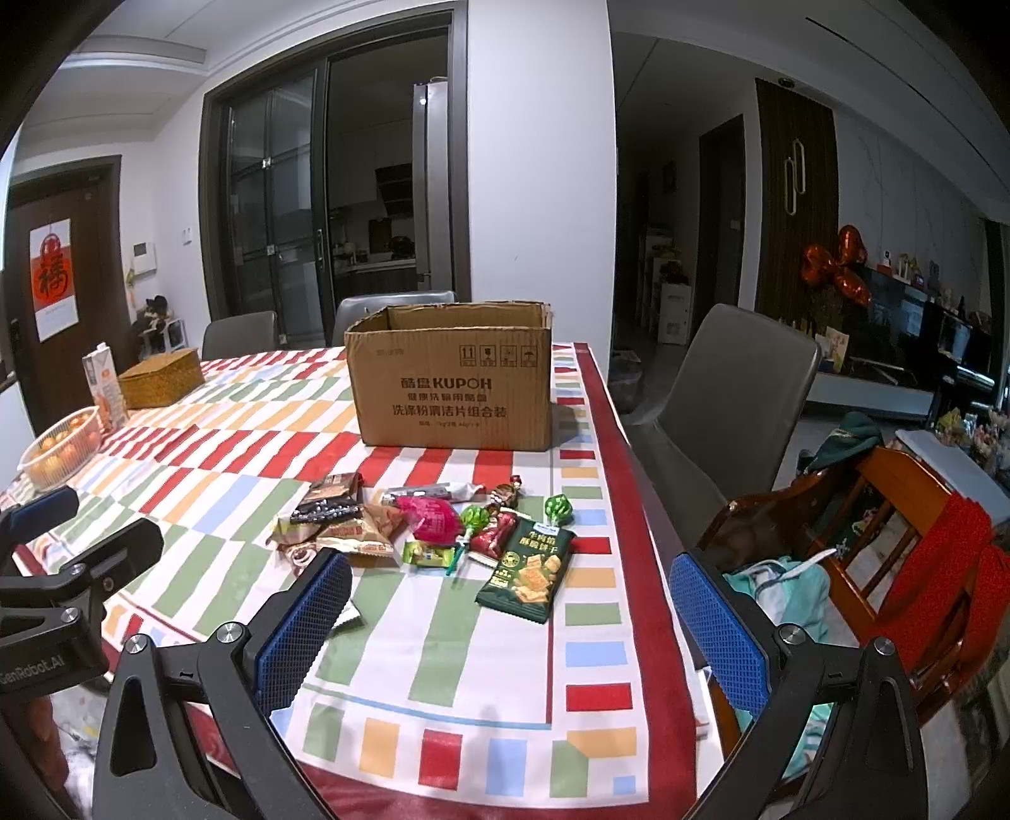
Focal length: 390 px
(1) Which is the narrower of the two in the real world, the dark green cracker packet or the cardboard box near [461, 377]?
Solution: The dark green cracker packet.
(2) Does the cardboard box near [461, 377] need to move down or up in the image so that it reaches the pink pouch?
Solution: Down.
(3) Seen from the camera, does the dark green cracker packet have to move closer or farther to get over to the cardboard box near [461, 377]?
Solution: Farther.
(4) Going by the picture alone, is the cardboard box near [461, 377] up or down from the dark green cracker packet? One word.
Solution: Up.
